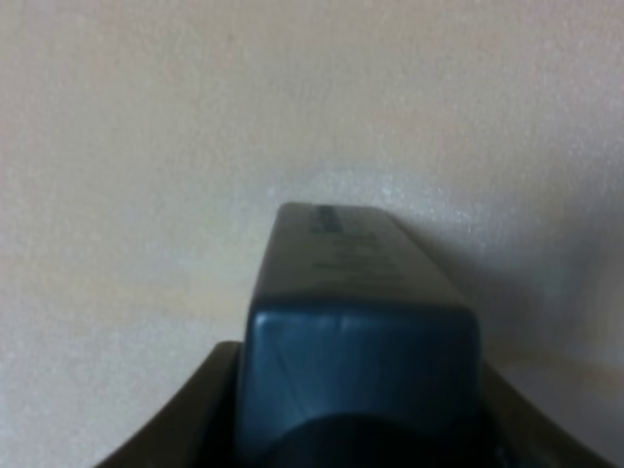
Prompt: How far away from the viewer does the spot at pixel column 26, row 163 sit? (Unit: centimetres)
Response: 17.5

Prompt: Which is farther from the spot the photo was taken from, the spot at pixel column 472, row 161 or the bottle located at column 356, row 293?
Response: spot at pixel column 472, row 161

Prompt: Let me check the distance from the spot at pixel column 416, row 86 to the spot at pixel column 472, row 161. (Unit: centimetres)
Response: 2.7

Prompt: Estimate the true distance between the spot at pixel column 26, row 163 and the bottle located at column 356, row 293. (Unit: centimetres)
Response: 13.2

